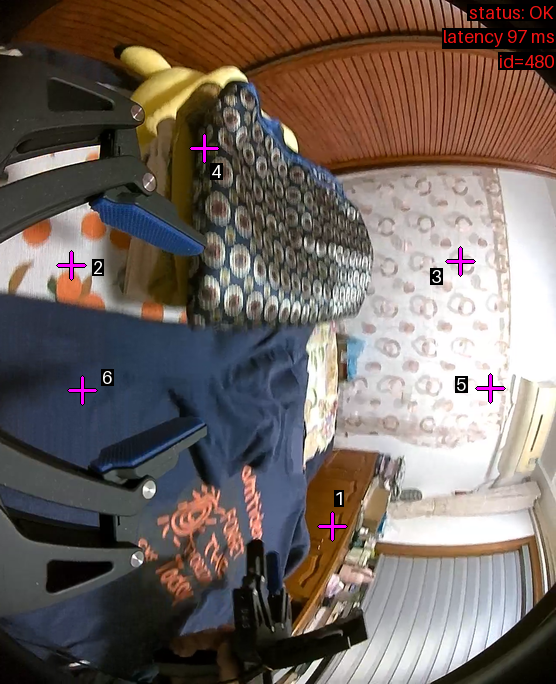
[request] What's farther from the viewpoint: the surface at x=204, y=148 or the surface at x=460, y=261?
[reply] surface at x=460, y=261
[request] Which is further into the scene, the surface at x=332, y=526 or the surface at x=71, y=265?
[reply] surface at x=332, y=526
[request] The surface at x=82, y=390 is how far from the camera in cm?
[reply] 13.3
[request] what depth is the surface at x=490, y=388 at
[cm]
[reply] 151.2
